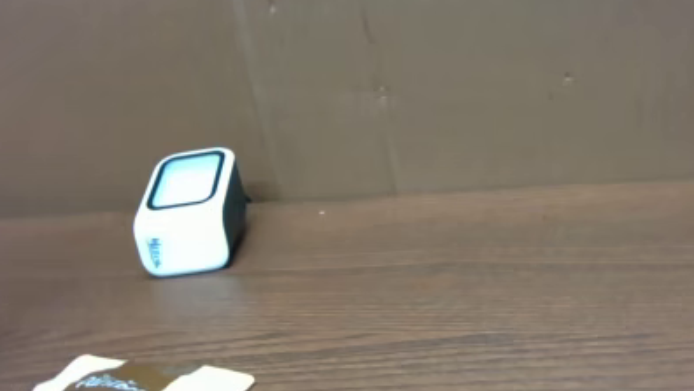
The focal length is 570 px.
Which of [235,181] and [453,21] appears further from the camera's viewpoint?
[235,181]

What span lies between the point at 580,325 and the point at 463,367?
3.55 inches

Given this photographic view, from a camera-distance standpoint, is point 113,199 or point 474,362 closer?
point 474,362

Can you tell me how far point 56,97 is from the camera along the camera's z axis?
756 mm

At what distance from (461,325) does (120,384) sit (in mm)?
255

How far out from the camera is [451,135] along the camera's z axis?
609 millimetres

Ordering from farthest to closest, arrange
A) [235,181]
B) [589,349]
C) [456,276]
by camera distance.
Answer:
[235,181] > [456,276] > [589,349]

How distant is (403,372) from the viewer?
37.7 cm

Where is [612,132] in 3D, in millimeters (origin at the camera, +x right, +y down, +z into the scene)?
(269, -64, 555)

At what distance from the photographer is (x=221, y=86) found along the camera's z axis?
0.671 meters

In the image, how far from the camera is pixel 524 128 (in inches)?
22.88

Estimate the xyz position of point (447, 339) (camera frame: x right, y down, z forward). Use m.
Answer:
(0.073, 0.103, 0.398)

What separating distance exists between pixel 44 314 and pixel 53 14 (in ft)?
1.185

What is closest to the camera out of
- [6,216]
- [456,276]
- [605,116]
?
[456,276]

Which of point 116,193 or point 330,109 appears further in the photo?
point 116,193

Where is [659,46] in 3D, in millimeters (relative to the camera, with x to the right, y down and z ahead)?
(292, -139, 510)

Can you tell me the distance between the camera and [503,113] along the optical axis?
58.2 cm

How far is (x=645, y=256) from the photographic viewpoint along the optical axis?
44.1 cm

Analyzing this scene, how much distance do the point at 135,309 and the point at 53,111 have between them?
0.369 metres

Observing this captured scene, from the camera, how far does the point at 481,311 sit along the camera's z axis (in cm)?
42.1

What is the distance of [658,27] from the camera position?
504mm

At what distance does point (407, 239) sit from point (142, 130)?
0.382 m

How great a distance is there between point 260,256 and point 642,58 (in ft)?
1.367
